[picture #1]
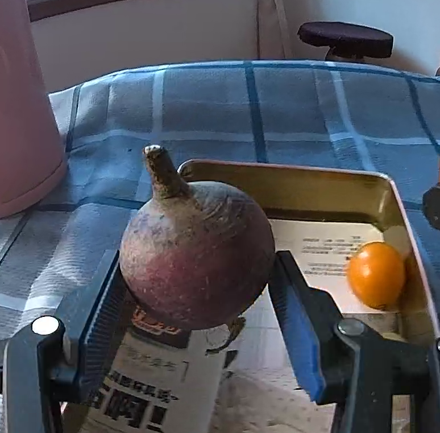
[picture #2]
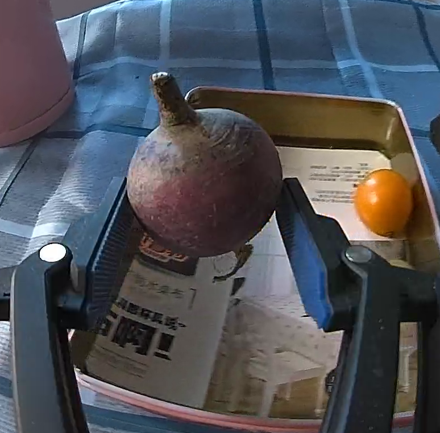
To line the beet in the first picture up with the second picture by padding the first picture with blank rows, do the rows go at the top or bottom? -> Bottom
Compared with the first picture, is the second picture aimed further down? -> Yes
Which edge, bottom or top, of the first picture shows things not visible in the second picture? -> Top
